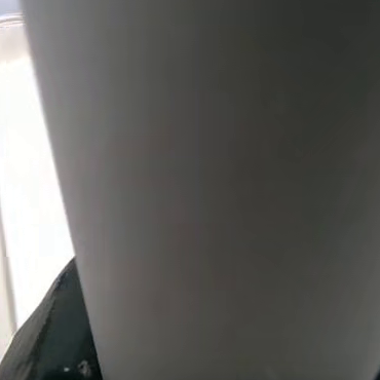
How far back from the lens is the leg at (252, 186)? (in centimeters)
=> Roughly 4.8 centimeters
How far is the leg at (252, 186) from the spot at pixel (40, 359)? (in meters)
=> Roughly 0.038 meters
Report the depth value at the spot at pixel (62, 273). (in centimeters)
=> Roughly 6.9 centimeters
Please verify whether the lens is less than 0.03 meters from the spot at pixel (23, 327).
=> No
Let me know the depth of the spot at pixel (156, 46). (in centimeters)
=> Roughly 4.3 centimeters
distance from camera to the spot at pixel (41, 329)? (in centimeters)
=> Roughly 6.0 centimeters
